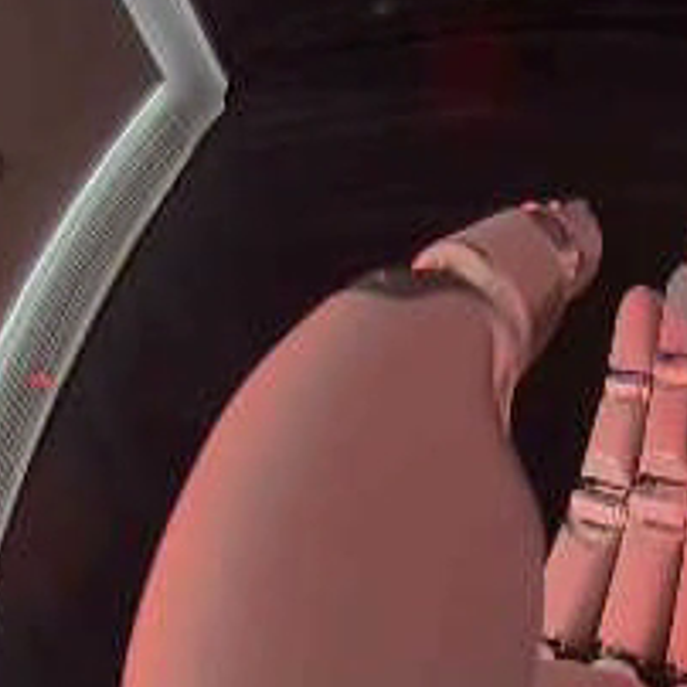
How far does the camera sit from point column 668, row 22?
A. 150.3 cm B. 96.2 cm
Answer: B.
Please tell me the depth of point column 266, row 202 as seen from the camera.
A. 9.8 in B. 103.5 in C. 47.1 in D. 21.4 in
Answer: C.
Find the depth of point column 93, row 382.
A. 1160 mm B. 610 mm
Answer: A.
